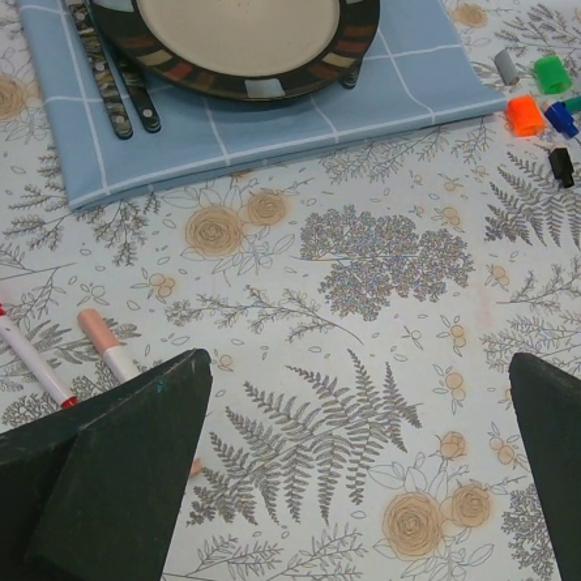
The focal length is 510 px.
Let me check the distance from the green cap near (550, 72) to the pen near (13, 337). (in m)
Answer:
About 0.466 metres, straight-line.
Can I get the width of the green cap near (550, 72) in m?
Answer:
I'd estimate 0.027 metres.
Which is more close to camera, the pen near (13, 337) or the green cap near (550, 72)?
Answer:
The pen.
